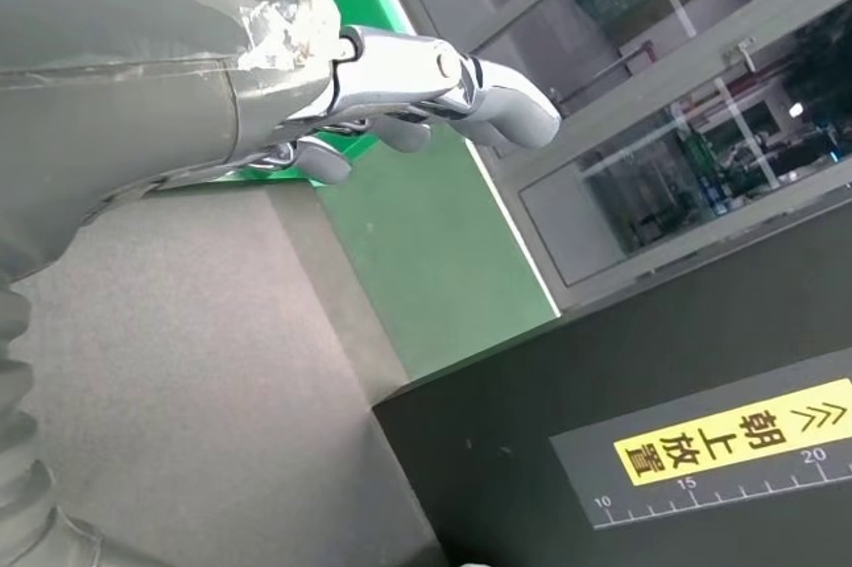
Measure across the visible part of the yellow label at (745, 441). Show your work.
True size ≈ 2.2 cm
Opposite edges: (738, 408), (749, 460)
Apparent size = √((749 - 738)² + (460 - 408)²) = 53 px
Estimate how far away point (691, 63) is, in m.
2.281
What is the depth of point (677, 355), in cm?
23.7
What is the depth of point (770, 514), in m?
0.229
